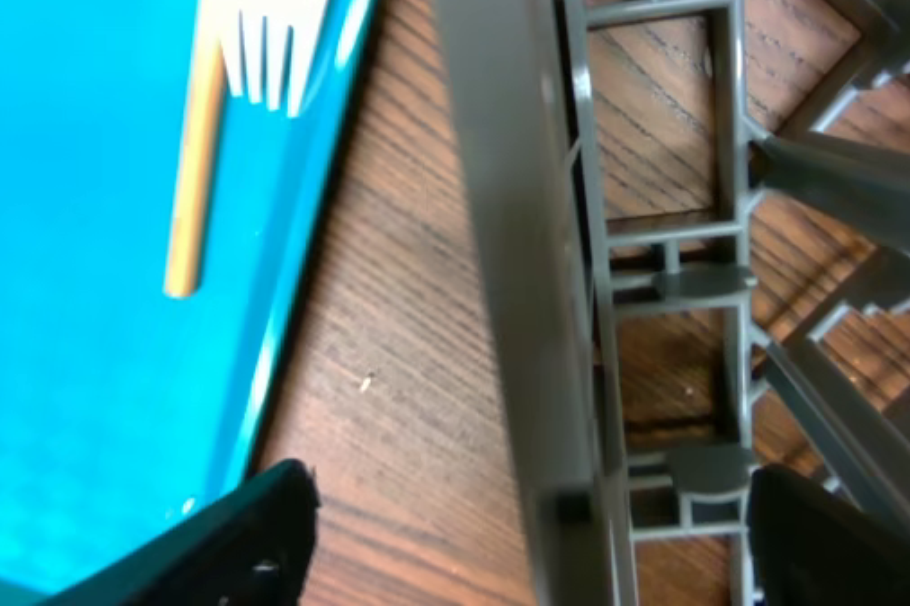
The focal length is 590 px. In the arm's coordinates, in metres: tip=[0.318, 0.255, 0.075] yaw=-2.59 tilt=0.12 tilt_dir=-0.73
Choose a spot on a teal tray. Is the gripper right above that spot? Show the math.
Teal tray: at (117, 380)
Going straight down, the gripper lands at: (541, 313)
Gap right in the picture ≈ -0.135 m
Gap up in the picture ≈ -0.026 m
Picture right, in the arm's axes = (cos(yaw), sin(yaw)) = (cos(-2.59), sin(-2.59)) = (-0.852, -0.524)
Picture up, in the arm's axes = (-sin(yaw), cos(yaw)) = (0.524, -0.852)
Move = gap right · picture right + gap up · picture up = -0.135 · (-0.852, -0.524) + (-0.026) · (0.524, -0.852) = (0.101, 0.093) m
Goal = tip + move = (0.318, 0.255) + (0.101, 0.093) = (0.419, 0.348) m
Length of the move = √(0.101² + 0.093²) = 0.137 m
Lined up (within 0.02 m)? 0.137 ≥ 0.02, so no
